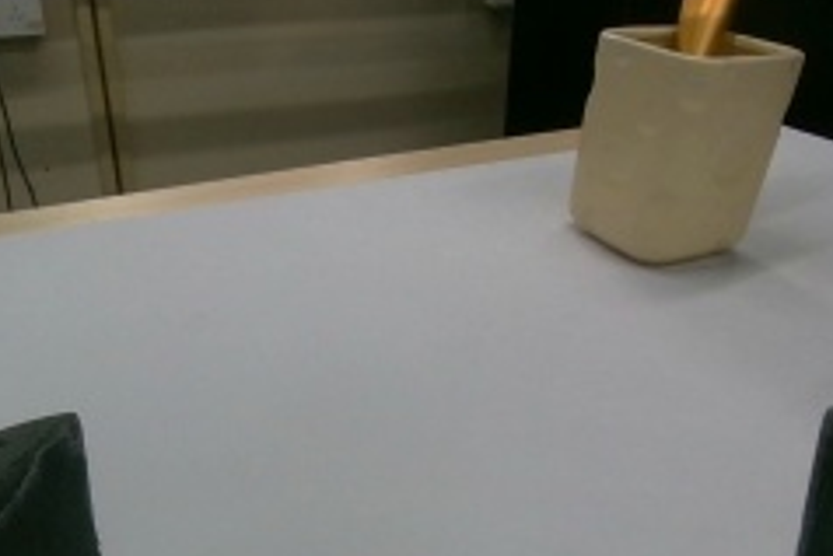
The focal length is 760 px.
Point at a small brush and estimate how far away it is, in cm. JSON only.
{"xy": [698, 29], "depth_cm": 37.8}
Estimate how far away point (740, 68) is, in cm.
35.6
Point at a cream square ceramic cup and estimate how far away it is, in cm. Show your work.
Position in the image: (684, 120)
Edge pixels: (659, 261), (699, 58)
Size in pixels = sqrt((699 - 659)**2 + (261 - 58)**2) = 207 px
Actual size ~ 10.1 cm
Depth = focal length * actual size / size in pixels = 760 * 10.1 / 207 = 37.1 cm
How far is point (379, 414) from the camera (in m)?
0.295
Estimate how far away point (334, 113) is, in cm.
167.0
